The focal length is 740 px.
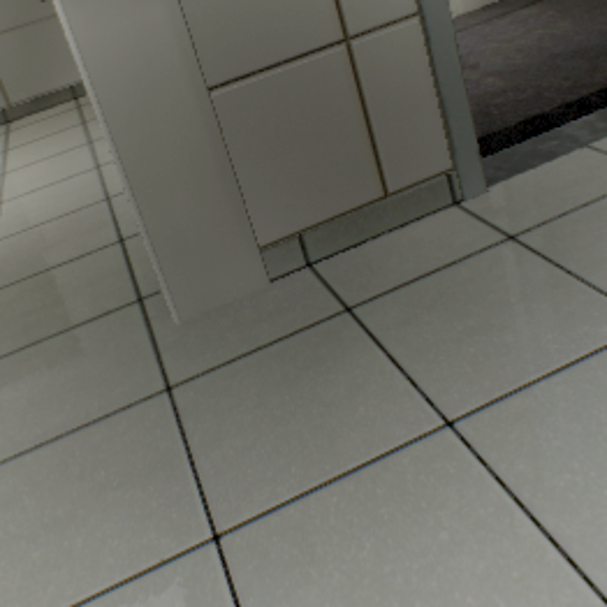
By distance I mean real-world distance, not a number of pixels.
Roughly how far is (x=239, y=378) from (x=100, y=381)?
0.41 metres

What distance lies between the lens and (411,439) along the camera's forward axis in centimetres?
159

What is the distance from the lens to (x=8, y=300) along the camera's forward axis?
2587 mm

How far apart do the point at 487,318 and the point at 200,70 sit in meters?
0.94

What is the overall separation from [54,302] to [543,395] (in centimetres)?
159

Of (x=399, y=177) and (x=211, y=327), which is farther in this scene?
(x=399, y=177)

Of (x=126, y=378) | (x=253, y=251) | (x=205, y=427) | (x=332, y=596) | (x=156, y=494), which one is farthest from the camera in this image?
(x=253, y=251)

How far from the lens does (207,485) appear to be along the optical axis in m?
1.63

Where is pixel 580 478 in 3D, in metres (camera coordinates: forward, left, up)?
(1.42, -0.47, -0.28)

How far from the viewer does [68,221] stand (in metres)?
3.07

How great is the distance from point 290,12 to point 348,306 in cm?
80

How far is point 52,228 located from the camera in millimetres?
3051

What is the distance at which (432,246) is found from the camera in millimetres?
2162

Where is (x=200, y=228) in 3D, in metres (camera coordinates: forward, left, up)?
(2.06, 0.29, 0.22)

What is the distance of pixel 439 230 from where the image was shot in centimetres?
223

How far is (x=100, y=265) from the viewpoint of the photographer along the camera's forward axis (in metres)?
2.63

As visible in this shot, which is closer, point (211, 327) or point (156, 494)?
point (156, 494)

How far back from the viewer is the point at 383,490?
151 cm

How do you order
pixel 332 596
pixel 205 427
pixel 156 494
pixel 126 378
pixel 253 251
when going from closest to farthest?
pixel 332 596, pixel 156 494, pixel 205 427, pixel 126 378, pixel 253 251

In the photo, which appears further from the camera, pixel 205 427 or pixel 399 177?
pixel 399 177

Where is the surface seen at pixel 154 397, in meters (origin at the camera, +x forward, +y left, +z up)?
(1.92, 0.38, -0.21)

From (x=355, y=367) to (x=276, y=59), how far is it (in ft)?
2.73

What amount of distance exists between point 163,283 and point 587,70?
1986 mm
